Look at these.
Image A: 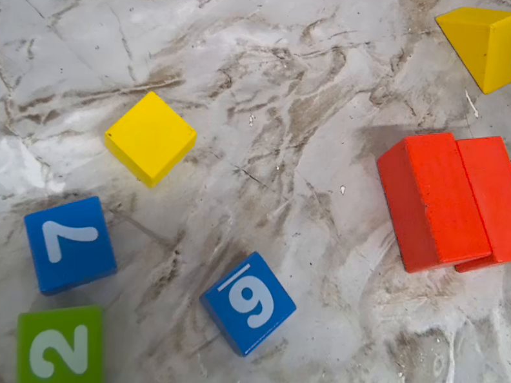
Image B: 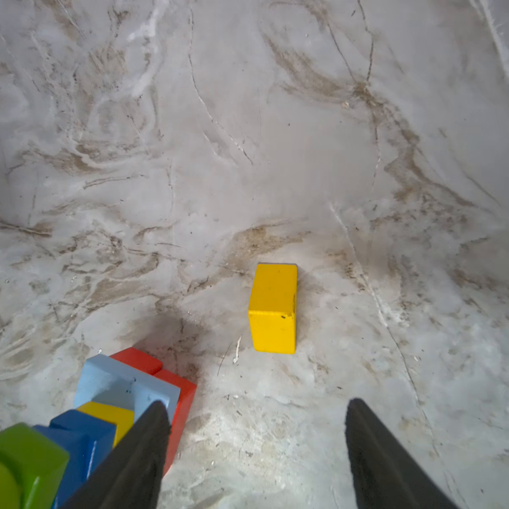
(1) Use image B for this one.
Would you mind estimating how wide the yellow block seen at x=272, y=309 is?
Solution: 2.9 centimetres
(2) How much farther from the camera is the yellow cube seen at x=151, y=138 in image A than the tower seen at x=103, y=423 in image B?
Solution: 4.6 centimetres
